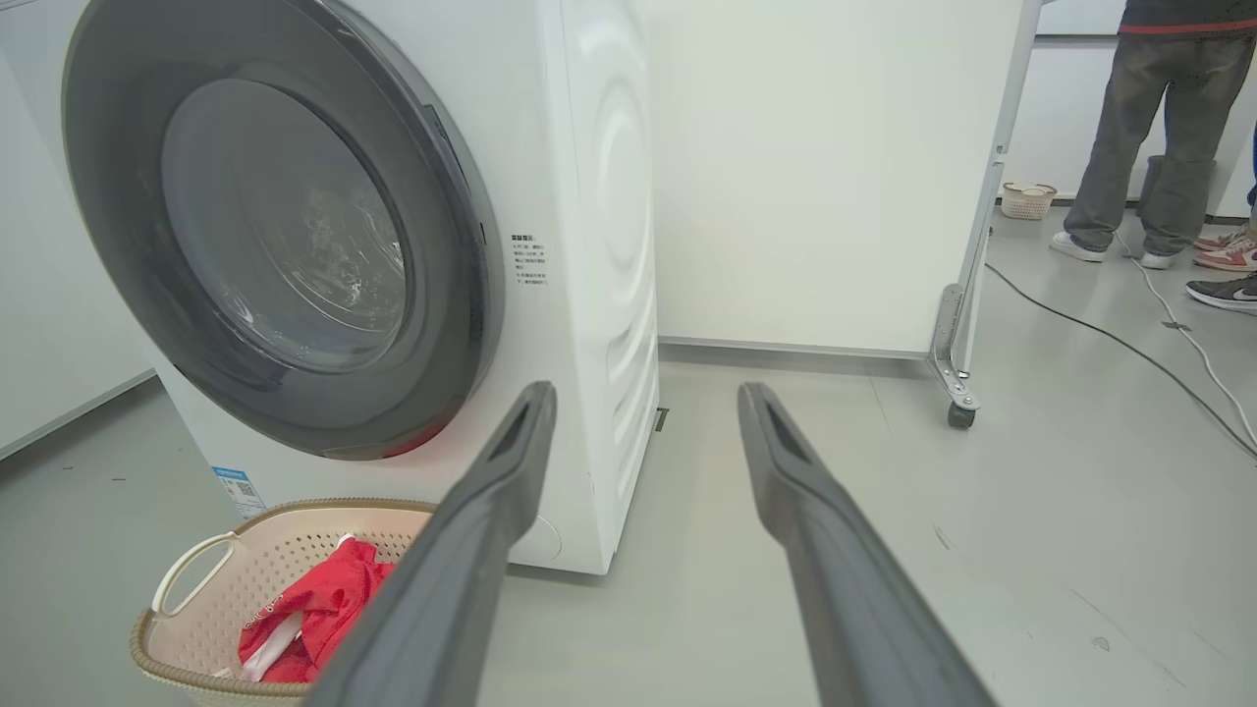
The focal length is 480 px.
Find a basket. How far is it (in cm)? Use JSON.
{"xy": [185, 636], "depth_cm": 46.3}
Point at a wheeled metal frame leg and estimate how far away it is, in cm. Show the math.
Pixel: (962, 410)
Edge pixels: (942, 293), (960, 427)
Apparent span = √((960 − 942)² + (427 − 293)²) = 135 px
Actual span ≈ 24.3 cm
Distance = focal length × actual span ÷ apparent span = 480 × 24.3 ÷ 135 = 86.4 cm
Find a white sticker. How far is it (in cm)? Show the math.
Pixel: (530, 266)
Edge pixels: (528, 235), (531, 285)
Apparent span = √((531 − 528)² + (285 − 235)²) = 50 px
Actual span ≈ 4.1 cm
Distance = focal length × actual span ÷ apparent span = 480 × 4.1 ÷ 50 = 39.4 cm
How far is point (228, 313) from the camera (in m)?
0.504
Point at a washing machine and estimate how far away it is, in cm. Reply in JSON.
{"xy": [359, 165], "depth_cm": 38.9}
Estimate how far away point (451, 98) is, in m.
0.358
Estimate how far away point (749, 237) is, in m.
0.889
